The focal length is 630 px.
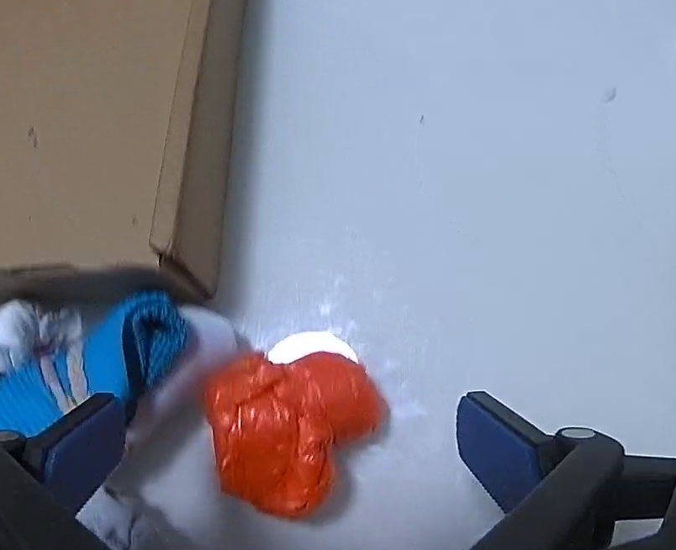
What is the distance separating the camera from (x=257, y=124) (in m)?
0.199

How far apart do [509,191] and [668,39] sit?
9.2cm

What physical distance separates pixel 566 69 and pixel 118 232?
0.157 metres

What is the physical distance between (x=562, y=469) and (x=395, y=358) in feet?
0.288

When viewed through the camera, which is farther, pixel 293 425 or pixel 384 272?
pixel 384 272

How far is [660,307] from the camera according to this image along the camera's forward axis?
16.4 centimetres

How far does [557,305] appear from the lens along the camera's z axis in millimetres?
169

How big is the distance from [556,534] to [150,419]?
0.404 feet

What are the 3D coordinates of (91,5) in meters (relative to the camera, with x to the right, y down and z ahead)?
(-0.099, -0.110, 0.224)

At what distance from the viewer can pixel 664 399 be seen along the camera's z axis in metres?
0.156

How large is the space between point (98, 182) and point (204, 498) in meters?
0.107

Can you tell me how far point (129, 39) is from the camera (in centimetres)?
21.4

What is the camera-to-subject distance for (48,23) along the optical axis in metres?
0.225

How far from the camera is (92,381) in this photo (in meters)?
0.150

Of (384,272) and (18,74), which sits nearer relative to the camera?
(384,272)

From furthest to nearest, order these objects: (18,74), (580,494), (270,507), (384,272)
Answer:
(18,74) → (384,272) → (270,507) → (580,494)

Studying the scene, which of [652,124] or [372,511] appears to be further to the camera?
[652,124]

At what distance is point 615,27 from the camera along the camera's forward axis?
19.6 centimetres

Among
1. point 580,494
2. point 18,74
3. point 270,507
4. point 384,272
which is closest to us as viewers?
point 580,494

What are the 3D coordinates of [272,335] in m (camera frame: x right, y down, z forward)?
(-0.018, 0.017, 0.176)

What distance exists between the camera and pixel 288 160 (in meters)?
0.193

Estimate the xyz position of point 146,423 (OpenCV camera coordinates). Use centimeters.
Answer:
(-5.2, 4.1, 16.4)

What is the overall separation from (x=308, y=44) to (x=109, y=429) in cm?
14.9
